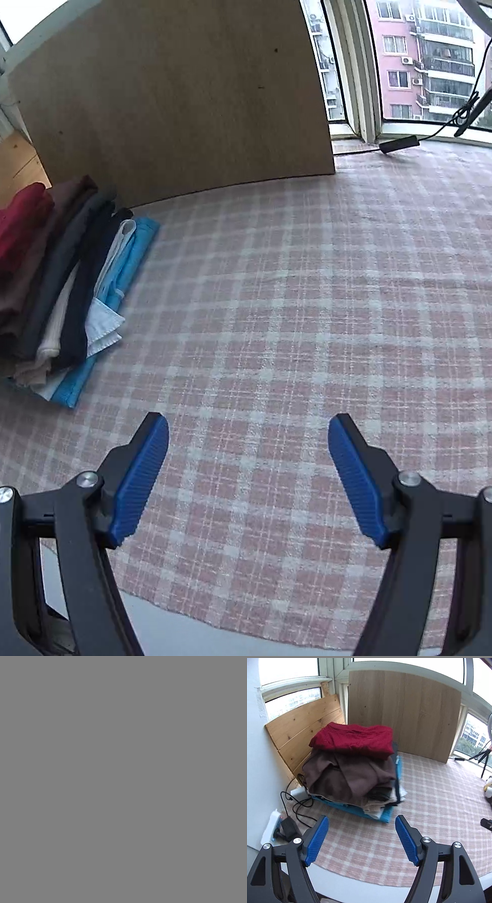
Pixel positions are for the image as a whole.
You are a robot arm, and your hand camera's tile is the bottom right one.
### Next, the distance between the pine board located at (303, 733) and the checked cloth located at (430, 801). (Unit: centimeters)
Roughly 50.2 centimeters.

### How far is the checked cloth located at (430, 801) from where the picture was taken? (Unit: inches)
Roughly 13.9 inches.

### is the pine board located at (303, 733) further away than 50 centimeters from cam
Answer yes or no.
No.

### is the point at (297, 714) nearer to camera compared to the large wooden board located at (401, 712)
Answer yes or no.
Yes.

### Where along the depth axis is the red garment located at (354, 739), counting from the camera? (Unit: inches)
Roughly 11.3 inches.

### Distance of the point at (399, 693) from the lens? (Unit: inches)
Roughly 15.3 inches.

